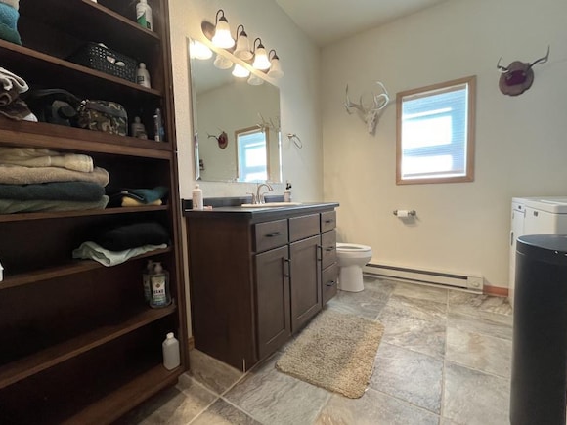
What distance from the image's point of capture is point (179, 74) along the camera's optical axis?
1551 mm

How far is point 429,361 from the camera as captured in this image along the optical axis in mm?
1481

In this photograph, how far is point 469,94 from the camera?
7.66 feet

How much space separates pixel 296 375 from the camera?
1378mm

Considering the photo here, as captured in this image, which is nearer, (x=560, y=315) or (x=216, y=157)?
(x=560, y=315)

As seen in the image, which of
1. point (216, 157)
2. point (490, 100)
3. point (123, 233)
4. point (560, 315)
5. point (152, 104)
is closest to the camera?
point (560, 315)

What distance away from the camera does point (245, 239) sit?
4.24ft

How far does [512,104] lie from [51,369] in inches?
136

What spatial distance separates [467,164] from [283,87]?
1806 millimetres

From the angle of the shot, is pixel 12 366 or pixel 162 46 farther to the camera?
pixel 162 46

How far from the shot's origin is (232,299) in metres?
1.37

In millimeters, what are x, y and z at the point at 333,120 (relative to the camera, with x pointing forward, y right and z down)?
(3001, 568, -1044)

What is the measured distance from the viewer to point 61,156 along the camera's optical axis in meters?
0.94

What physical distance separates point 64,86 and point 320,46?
266 centimetres

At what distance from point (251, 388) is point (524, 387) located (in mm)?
1106

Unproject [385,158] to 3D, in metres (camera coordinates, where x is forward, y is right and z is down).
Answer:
(2.75, 1.05, -0.56)

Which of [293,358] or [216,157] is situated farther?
[216,157]

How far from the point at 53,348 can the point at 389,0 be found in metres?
3.28

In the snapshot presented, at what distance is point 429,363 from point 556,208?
1.08 meters

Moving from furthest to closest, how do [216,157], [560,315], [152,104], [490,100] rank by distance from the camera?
[490,100], [216,157], [152,104], [560,315]

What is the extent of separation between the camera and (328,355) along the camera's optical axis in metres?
1.54

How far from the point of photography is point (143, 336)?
142 centimetres

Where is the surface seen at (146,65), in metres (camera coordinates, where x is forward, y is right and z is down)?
(1.30, -0.69, -0.73)
